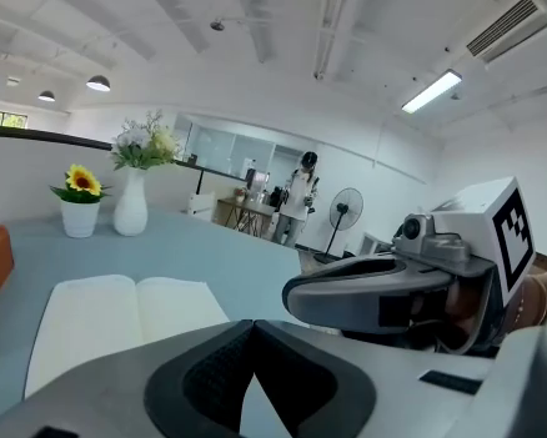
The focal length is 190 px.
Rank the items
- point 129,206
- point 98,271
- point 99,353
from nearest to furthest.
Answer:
point 99,353 → point 98,271 → point 129,206

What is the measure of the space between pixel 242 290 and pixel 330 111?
3957 mm

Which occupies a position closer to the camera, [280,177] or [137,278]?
[137,278]

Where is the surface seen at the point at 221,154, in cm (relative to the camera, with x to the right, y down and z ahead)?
(-111.1, -144.3, 392.8)

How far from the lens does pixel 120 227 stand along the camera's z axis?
1.431 ft

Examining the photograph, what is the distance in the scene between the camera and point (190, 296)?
0.309 m

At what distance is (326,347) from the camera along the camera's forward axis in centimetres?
7.1

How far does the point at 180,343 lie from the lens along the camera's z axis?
6.7 cm

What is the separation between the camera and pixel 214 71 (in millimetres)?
3411

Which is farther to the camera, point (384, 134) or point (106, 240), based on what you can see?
point (384, 134)

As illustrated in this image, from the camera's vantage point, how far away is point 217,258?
1.735ft

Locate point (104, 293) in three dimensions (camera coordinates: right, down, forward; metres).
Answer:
(-0.281, 0.126, 0.228)

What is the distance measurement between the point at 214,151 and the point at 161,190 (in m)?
3.346

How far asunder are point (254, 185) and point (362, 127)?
244.6 centimetres

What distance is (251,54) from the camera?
3.172 meters

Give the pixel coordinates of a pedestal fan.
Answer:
(345, 210)

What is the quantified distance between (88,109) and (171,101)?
2.738 meters

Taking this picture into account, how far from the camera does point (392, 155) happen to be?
342.9 cm
